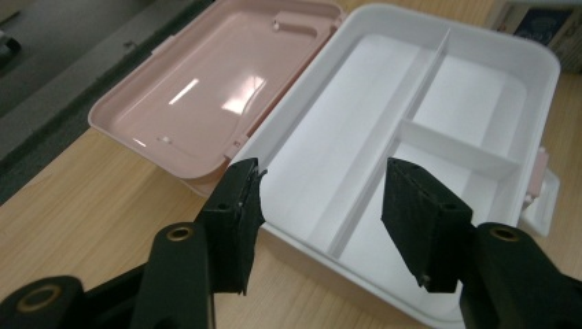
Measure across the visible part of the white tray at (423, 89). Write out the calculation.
True size ≈ 16.2 cm
Edge pixels: (295, 85), (520, 205)
Size in pixels = √((520 - 295)² + (205 - 85)²) = 255 px
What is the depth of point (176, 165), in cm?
22.7
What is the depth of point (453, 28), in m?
0.24
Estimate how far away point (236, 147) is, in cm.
21.3
